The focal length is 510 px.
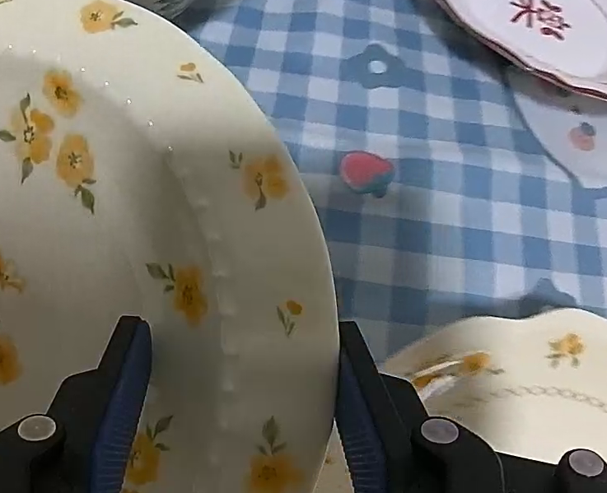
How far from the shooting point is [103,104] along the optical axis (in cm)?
11.9

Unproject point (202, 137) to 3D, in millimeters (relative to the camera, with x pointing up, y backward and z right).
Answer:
(26, -117, -24)

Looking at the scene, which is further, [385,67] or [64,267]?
[385,67]

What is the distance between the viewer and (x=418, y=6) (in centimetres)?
26.4

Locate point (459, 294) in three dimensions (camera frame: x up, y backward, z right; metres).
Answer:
(-0.020, -0.196, 0.062)

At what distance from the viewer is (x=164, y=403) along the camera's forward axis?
11.5 centimetres

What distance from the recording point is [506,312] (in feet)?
0.636

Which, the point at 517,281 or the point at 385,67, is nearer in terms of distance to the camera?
the point at 517,281

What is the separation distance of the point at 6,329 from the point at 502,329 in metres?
0.152

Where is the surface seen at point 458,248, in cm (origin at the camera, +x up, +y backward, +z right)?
(-0.1, -20.4, 6.4)

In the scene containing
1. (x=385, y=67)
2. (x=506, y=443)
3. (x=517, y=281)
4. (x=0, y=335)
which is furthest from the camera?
(x=385, y=67)

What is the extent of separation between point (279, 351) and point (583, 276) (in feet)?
0.532

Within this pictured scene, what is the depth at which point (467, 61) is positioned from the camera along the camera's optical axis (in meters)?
0.249

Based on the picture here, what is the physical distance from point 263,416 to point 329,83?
0.574 feet

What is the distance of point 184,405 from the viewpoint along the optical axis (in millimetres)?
111

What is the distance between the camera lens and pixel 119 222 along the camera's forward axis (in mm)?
127

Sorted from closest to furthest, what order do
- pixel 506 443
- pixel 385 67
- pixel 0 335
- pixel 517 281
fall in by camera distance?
1. pixel 0 335
2. pixel 506 443
3. pixel 517 281
4. pixel 385 67

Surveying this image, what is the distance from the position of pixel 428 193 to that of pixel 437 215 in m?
0.010

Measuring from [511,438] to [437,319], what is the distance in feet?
0.181

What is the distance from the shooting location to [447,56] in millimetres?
249

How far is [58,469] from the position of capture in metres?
0.068

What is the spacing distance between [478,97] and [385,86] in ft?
0.160
